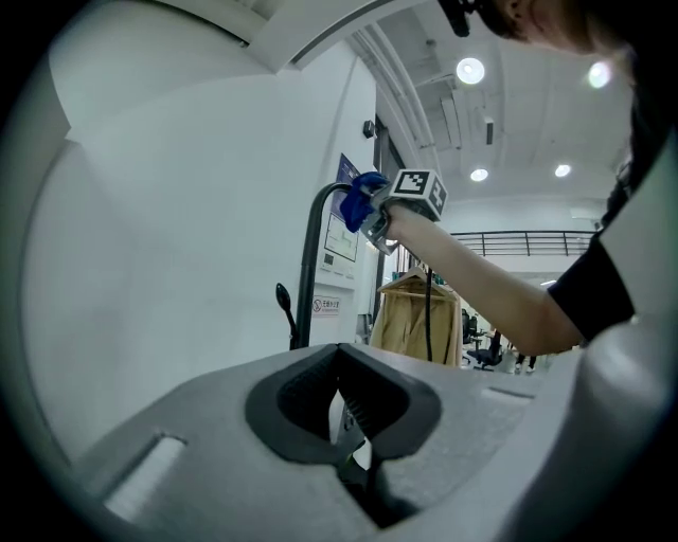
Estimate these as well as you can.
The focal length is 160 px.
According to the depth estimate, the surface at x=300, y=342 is 23 centimetres from the camera.
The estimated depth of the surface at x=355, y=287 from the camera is 104 centimetres.
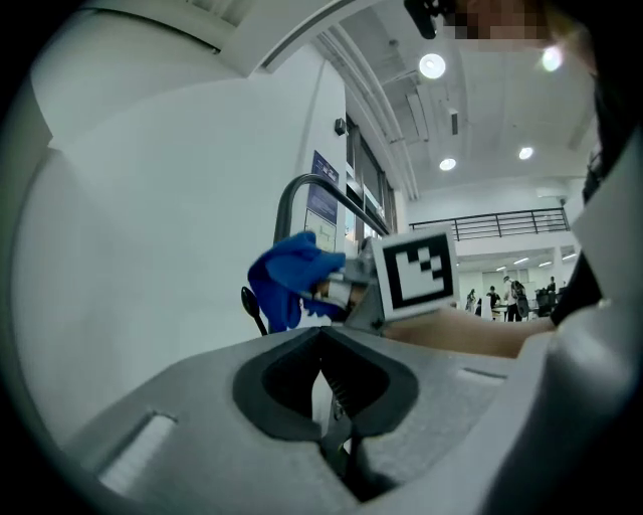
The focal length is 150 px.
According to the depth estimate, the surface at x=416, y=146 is 344 centimetres from the camera.
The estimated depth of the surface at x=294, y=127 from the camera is 79 centimetres.
